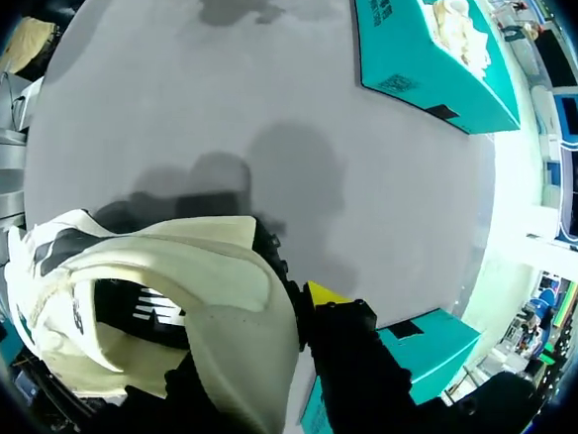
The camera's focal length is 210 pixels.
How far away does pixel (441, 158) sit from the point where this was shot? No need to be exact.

Roughly 29 centimeters.

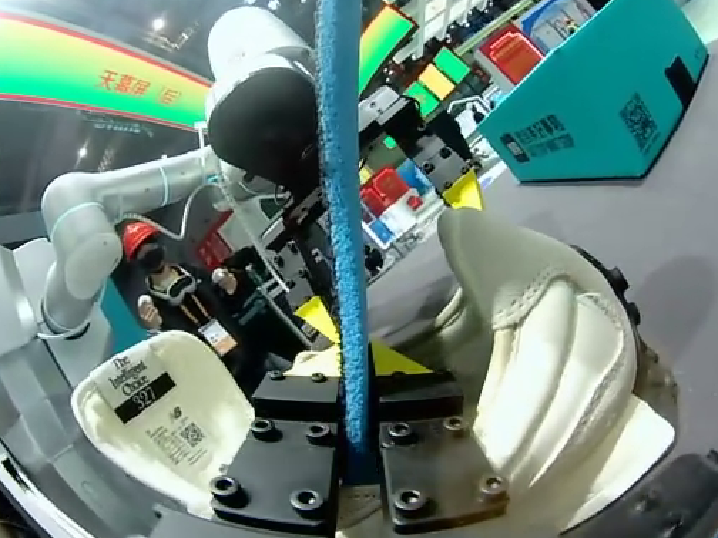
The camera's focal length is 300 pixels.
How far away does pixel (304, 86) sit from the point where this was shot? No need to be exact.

Roughly 14 centimeters.

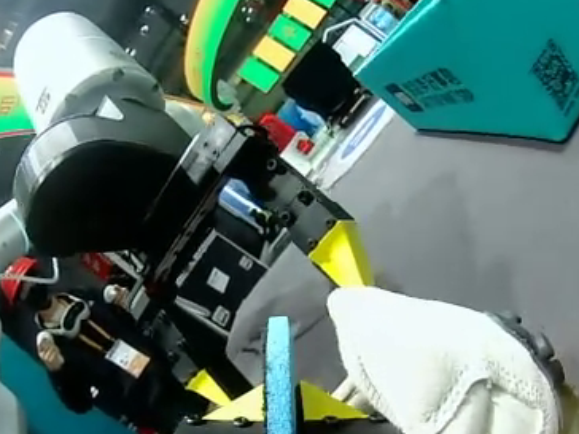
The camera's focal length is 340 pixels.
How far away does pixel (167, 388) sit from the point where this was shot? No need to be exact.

Roughly 122 centimeters.

